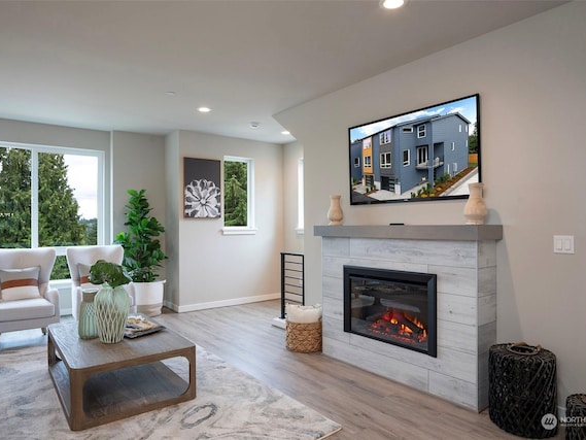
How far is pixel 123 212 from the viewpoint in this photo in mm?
5851

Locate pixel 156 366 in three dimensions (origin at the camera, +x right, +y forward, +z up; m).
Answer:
(-1.10, 3.30, -1.17)

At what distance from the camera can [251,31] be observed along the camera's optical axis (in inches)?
111

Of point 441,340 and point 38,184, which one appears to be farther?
point 38,184

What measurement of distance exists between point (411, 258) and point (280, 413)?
144 cm

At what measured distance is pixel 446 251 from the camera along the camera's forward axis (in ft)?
9.47

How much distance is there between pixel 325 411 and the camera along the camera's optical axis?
2669 mm

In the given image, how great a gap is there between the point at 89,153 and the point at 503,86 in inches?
207

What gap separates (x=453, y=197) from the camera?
3053mm

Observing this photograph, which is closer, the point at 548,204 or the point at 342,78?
the point at 548,204

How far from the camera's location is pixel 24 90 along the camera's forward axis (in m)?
4.00

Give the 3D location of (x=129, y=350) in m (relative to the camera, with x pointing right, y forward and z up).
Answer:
(-1.06, 2.65, -0.84)

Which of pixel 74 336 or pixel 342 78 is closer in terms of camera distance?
pixel 74 336

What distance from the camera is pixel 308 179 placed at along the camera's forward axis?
174 inches

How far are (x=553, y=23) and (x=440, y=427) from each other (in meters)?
2.55

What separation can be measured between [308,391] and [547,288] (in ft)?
5.71

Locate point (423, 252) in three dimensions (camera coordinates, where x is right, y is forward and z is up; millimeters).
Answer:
(957, 3029, -241)

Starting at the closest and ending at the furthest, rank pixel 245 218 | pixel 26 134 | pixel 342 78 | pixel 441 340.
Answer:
pixel 441 340 → pixel 342 78 → pixel 26 134 → pixel 245 218

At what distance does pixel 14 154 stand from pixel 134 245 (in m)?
1.90

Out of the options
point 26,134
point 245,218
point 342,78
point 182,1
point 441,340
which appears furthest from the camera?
point 245,218

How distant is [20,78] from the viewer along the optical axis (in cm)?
369

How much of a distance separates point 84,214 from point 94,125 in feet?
4.13

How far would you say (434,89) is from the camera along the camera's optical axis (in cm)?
322
